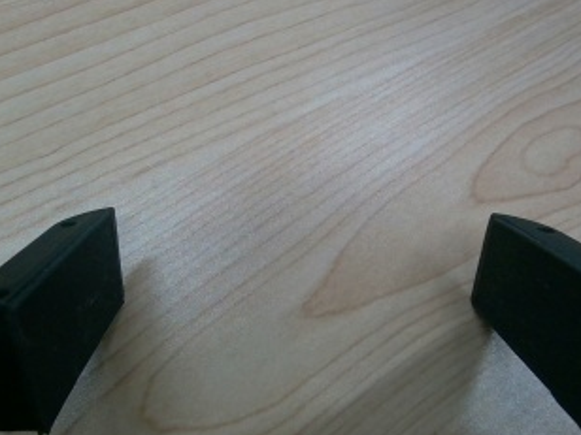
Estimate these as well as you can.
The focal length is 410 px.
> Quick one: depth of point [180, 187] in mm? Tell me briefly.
Maybe 111 mm.
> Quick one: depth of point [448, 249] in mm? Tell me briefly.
Maybe 109 mm.
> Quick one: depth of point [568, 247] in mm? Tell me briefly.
Maybe 75 mm.
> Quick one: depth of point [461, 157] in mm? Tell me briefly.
Maybe 122 mm.
